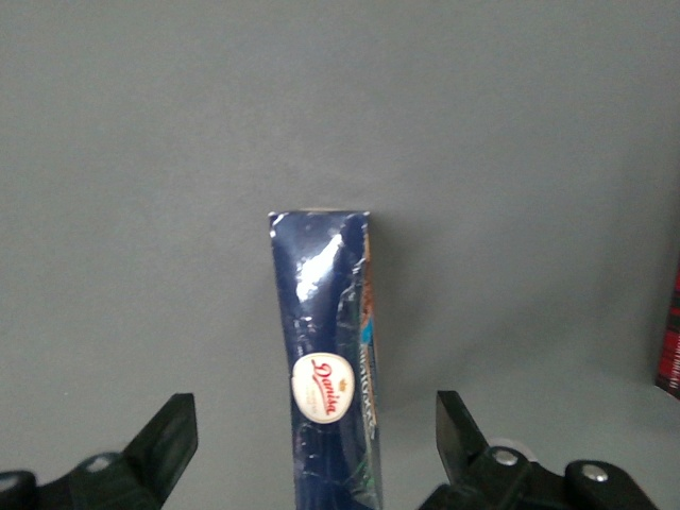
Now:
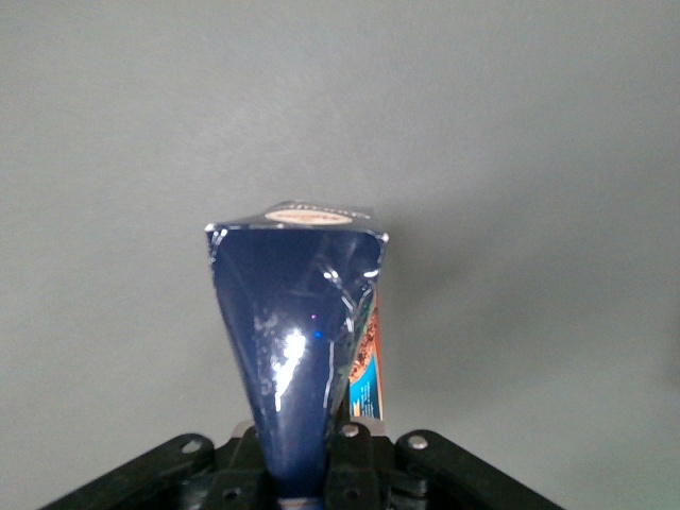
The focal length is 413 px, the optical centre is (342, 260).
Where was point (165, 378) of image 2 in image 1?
[35, 401]
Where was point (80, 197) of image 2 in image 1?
out of view
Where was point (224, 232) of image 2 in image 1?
moved
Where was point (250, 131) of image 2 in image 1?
[139, 83]
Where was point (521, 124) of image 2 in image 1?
[478, 58]
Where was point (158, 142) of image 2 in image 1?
[35, 101]
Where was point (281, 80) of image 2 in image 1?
[175, 20]
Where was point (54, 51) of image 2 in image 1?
out of view
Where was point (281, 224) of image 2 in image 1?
moved
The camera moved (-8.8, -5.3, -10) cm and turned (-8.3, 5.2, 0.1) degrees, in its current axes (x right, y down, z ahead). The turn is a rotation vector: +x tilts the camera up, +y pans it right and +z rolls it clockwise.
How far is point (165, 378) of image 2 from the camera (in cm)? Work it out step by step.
In image 1: (35, 401)
Lens distortion: small
Without the rotation = (35, 401) rotated by (8.3, -5.2, -0.1) degrees = (-13, 345)
Shift in x = -13 - 165 = -178 px
Pixels from centre = -13 - 342 = -355 px
Depth = (focal length × move right - pixels from centre × move ahead) / shift = (413 × (-8.8) - (-355) × (-10)) / (-178) = (-3634.4 - 3550) / (-178) = -7184.4 / (-178) = 40.4 cm
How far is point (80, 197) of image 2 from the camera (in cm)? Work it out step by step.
In image 1: out of view, so can't triangulate
Estimated depth ≈ 36.5 cm
